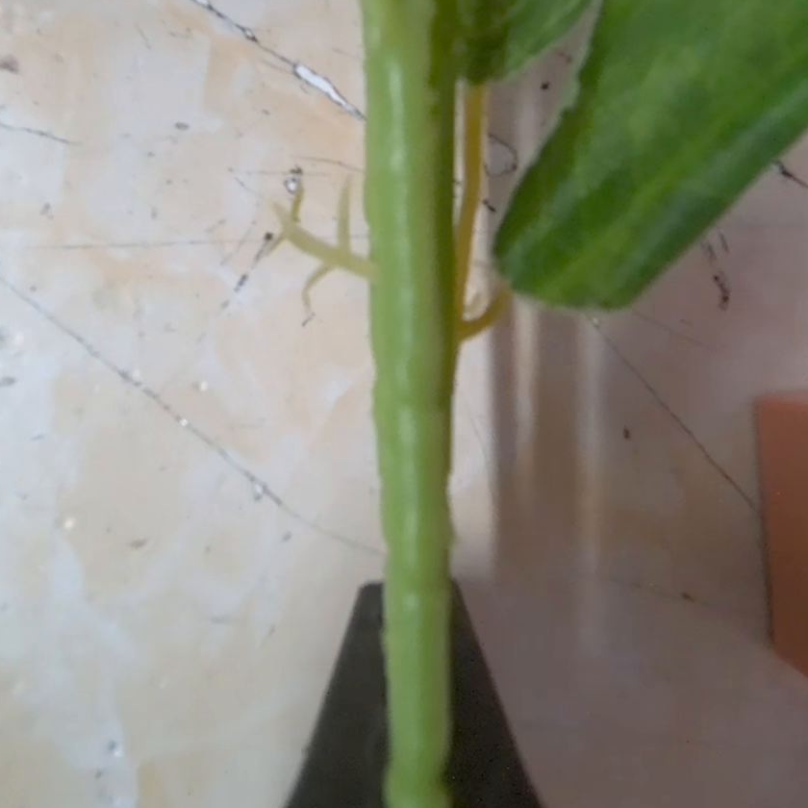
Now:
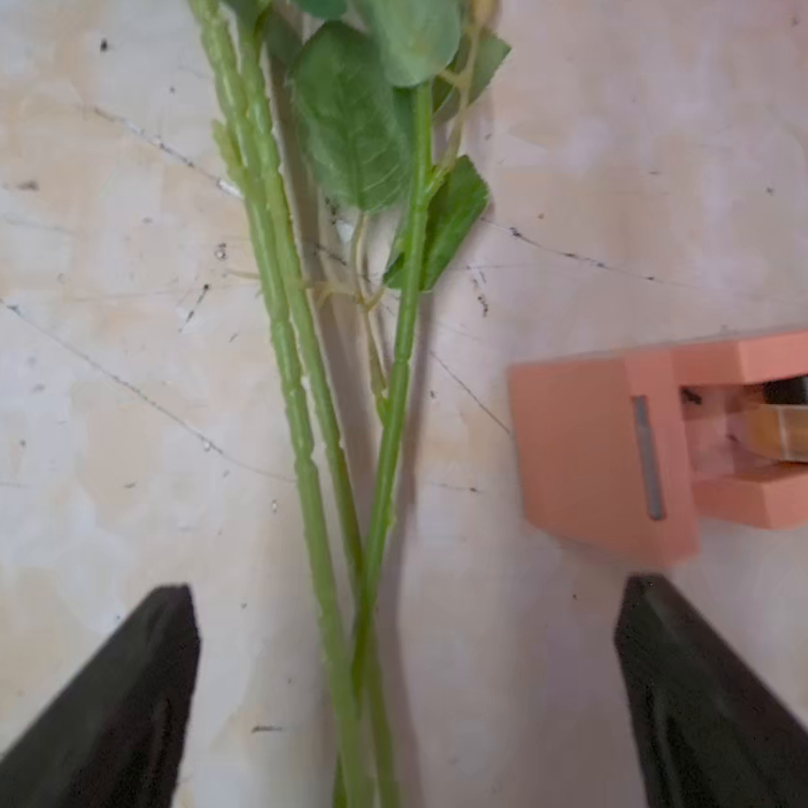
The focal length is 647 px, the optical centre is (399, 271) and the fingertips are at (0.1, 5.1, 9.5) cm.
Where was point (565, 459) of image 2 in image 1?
out of view
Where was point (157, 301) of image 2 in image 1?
[191, 256]
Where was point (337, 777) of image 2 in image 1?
out of view
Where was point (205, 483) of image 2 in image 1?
[253, 549]
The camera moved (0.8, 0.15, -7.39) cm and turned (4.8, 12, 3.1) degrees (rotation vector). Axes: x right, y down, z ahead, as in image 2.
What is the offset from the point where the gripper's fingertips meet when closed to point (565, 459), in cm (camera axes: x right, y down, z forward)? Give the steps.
Same point in image 1: out of view, so can't triangulate
Estimated depth ≈ 17.8 cm
Right of the camera ≈ 4.5 cm
Down from the camera ≈ 4.8 cm
From the fingertips = (right, down, depth) - fingertips = (4.5, 4.8, 17.8) - (0.1, 5.1, 9.5) = (4.4, -0.3, 8.3) cm
Between the fingers? no
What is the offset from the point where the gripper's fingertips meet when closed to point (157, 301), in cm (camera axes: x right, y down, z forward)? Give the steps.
Same point in image 1: (191, 256)
Lens distortion: small
With the camera's turn undone = (191, 256) rotated by (-4.8, -12, -3.1) degrees = (28, 328)
Disparity in x = 28 - 157 = -129 px
Pixels from centre = 28 - 399 = -371 px
Depth = (focal length × move right - pixels from centre × move ahead) / disparity = (647 × 0.8 - (-371) × (-7.39)) / (-129) = (517.6 - 2741.69) / (-129) = -2224.09 / (-129) = 17.2 cm
Right of the camera = (x - centre x) × depth / focal length = (157 - 399) × 17.2 / 647 = -6.4 cm
Down from the camera = (y - centre y) × depth / focal length = (301 - 271) × 17.2 / 647 = 0.8 cm
From the fingertips = (right, down, depth) - fingertips = (-6.4, 0.8, 17.2) - (0.1, 5.1, 9.5) = (-6.5, -4.3, 7.7) cm
Between the fingers? no
